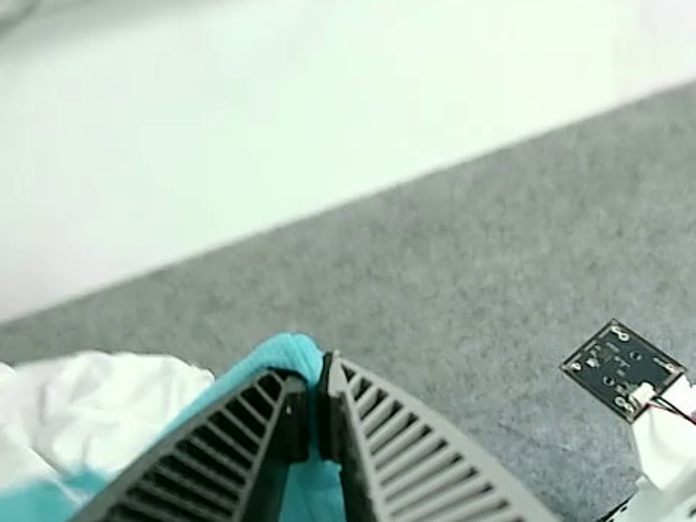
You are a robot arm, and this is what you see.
In camera coordinates, the white shirt located at [91, 393] has a depth of 0.478 metres.
In this image, the depth of the point at [120, 180] is roughly 0.521 metres.
The point at [249, 30] has a depth from the camera of 0.478 metres.
From where the picture was taken, the point at [520, 334] is about 0.501 metres away.
In the depth comparison of the point at [432, 426] and the point at [23, 400], the closer one is the point at [432, 426].
